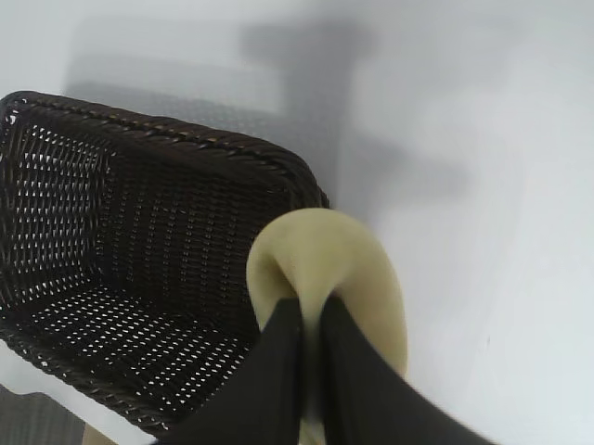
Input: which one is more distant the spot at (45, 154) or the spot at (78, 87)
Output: The spot at (78, 87)
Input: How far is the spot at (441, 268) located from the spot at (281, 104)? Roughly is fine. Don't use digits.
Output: Seventeen centimetres
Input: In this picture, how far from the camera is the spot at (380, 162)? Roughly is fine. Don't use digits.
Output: Thirty-four centimetres
